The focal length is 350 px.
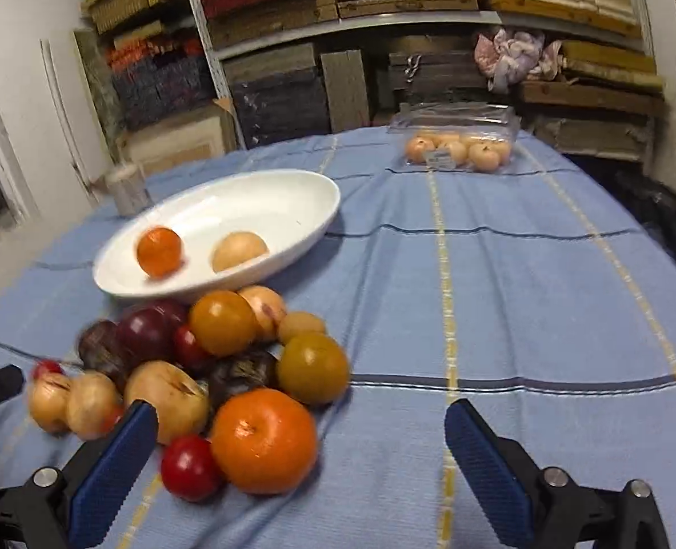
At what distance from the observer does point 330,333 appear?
22.5 centimetres

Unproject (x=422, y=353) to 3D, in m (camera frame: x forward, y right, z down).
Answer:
(0.201, 0.050, 0.046)

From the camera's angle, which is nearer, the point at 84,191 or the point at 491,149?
the point at 491,149

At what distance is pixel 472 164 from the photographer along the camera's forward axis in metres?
0.423

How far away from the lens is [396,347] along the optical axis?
20.8cm

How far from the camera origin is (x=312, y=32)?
1.124 m

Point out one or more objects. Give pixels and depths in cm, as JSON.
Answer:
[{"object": "large orange", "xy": [264, 441], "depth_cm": 12.7}, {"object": "small shiny red fruit", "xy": [190, 468], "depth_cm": 12.9}]

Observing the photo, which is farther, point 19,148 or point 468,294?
point 19,148

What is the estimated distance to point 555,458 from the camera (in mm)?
128

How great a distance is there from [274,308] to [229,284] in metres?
0.042

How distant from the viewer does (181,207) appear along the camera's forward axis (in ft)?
1.359

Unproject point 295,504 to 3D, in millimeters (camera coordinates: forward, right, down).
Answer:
(134, -17, 104)

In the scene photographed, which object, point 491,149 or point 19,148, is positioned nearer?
point 491,149

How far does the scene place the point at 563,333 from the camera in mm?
188

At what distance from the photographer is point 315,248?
1.040 ft

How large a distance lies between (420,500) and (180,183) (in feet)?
2.152

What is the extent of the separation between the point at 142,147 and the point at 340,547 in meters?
1.724

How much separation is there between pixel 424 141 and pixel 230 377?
0.418m
